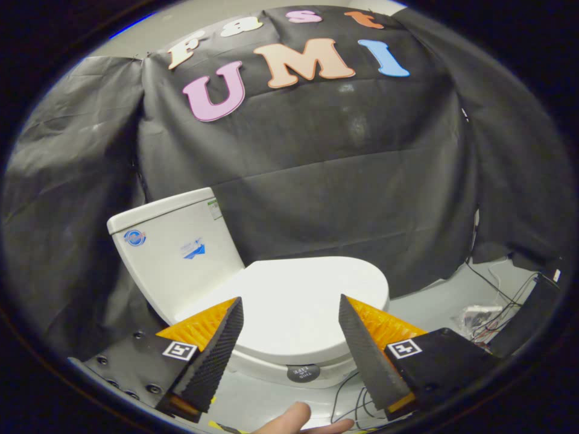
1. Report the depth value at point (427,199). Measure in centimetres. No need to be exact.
70 cm
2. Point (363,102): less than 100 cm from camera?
yes
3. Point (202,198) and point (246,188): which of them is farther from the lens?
point (246,188)
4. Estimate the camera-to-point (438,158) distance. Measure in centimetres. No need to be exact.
66 cm
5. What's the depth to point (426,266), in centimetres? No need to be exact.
74 cm
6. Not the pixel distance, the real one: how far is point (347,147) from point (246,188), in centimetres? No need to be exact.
43 cm
